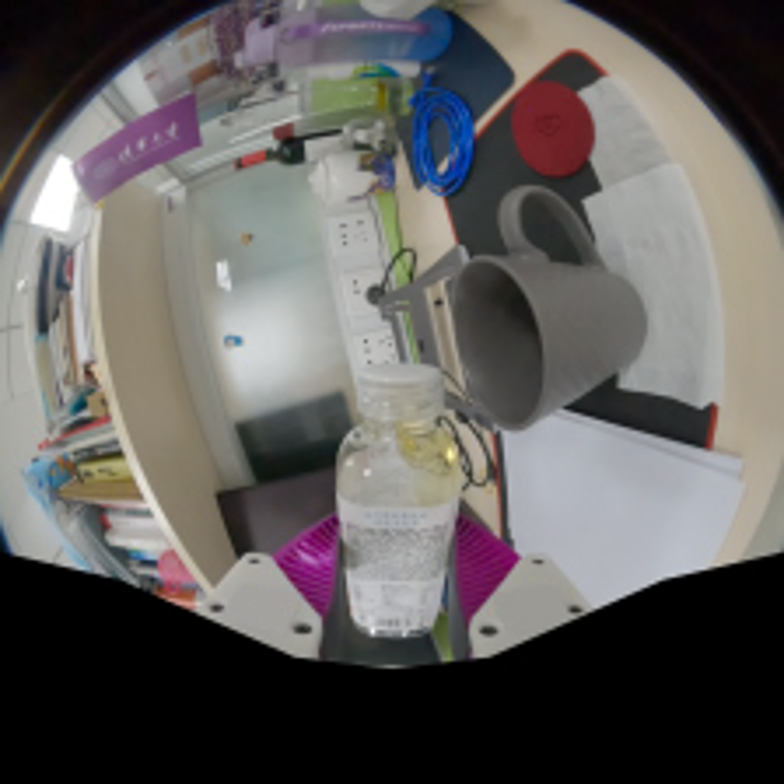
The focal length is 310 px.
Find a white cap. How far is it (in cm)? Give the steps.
Pixel: (386, 393)
Edge pixels: (358, 393), (442, 393)
Size in the image = 442 - 358 = 84 px
Real size ≈ 2.9 cm
Depth = focal length × real size / size in the image = 310 × 2.9 / 84 = 10.7 cm
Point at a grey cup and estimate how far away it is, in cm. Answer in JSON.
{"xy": [533, 337], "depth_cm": 18.0}
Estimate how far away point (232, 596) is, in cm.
6.5
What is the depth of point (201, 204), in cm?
44.1
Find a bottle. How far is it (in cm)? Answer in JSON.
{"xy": [397, 474], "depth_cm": 10.2}
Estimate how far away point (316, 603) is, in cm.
7.1
